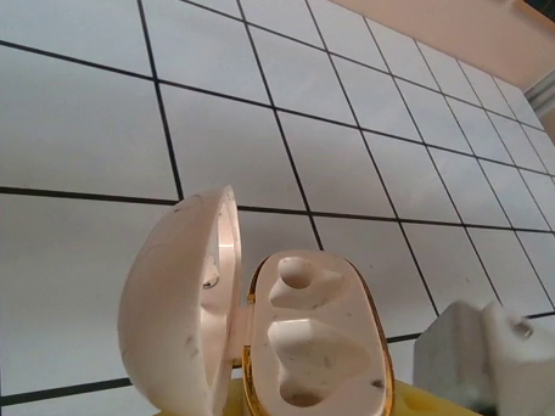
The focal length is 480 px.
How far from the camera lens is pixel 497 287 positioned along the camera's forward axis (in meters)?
0.442

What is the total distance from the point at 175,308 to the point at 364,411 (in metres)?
0.028

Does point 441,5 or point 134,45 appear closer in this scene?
point 134,45

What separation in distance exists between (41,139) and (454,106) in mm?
511

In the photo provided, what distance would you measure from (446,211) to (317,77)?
7.06 inches

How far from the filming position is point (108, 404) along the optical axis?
210mm

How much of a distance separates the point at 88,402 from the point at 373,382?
0.179m

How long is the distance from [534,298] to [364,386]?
48.0cm

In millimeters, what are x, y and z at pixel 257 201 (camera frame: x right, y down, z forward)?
(-13, -4, 329)

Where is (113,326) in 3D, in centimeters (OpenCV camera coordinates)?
(-7.8, 5.7, 23.0)

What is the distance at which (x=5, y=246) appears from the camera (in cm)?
22.3

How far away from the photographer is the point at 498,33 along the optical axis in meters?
0.700

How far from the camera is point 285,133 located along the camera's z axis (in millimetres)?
387

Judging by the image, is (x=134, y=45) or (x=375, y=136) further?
(x=375, y=136)

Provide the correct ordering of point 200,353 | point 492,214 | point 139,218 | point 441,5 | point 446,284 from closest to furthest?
1. point 200,353
2. point 139,218
3. point 446,284
4. point 492,214
5. point 441,5

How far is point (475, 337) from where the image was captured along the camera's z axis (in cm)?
13.8

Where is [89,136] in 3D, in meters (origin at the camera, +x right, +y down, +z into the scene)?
(-0.107, -0.041, 0.282)

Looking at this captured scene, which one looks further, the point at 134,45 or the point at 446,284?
the point at 446,284

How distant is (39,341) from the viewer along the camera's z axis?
0.209 meters

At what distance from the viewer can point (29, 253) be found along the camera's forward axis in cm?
22.8

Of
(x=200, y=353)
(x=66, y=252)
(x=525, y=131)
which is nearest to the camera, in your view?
(x=200, y=353)

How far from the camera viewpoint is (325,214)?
1.184ft

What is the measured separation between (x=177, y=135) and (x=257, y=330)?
0.262m
